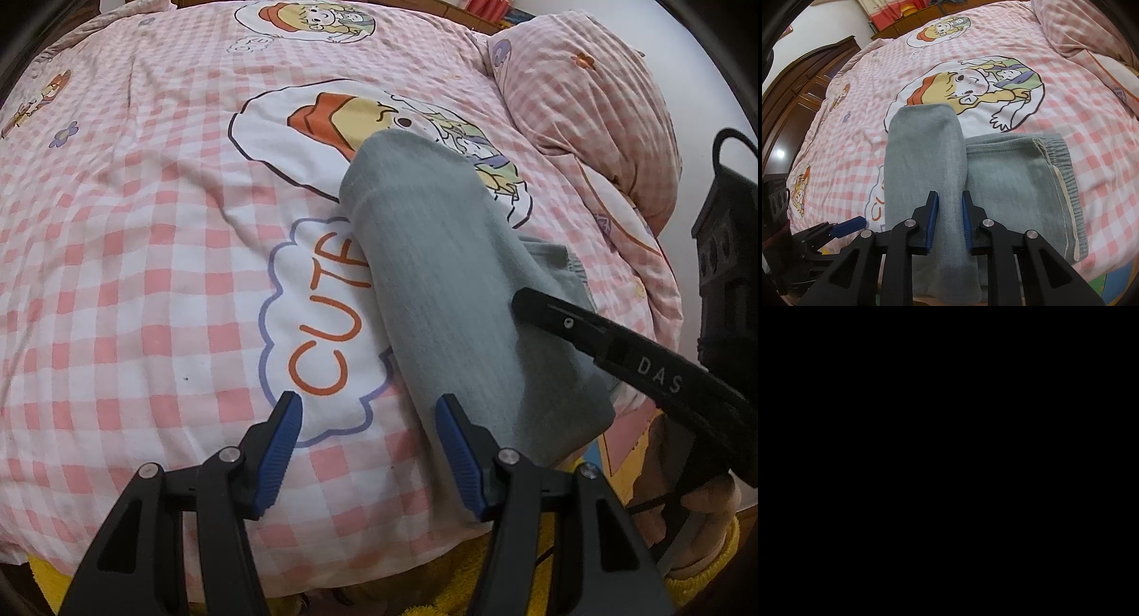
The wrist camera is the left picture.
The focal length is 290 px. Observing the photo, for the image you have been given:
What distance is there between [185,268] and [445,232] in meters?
0.149

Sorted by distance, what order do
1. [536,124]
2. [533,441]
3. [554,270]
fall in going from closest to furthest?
[533,441]
[554,270]
[536,124]

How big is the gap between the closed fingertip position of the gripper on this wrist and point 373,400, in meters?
0.007

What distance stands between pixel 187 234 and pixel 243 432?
4.81 inches

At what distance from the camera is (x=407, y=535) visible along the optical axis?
122mm

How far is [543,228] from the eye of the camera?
253 mm

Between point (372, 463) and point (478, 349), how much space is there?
0.076m

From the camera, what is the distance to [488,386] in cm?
13.2

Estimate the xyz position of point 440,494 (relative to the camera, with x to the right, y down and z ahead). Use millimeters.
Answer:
(40, 92, 132)

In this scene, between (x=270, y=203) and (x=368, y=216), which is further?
(x=270, y=203)

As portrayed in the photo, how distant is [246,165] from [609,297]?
405 mm

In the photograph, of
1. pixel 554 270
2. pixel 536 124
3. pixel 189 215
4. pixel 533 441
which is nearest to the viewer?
pixel 533 441

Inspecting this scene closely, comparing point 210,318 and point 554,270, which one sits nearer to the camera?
point 210,318

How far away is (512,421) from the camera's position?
0.130 m

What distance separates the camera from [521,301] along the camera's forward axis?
5.57 inches

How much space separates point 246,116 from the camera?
217 millimetres

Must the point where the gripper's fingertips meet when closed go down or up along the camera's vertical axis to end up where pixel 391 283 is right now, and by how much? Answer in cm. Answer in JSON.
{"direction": "up", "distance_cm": 5.4}

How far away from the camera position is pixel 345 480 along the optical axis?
0.120 m

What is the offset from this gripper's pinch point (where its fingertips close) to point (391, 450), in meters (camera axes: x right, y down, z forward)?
(0.012, 0.028, 0.000)

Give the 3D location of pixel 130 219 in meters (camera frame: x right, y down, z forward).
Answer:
(-0.156, -0.068, 0.135)

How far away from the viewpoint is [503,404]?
0.431 feet

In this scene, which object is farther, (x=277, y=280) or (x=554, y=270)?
(x=554, y=270)

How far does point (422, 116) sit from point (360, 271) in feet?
0.890

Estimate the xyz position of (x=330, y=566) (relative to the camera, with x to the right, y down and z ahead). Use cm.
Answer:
(-1.8, 11.9, 10.3)

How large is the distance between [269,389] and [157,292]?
83 mm

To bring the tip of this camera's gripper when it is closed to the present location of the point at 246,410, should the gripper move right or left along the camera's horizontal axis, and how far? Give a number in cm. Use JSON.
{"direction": "left", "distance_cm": 5.4}

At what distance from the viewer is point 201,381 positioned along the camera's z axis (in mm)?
118
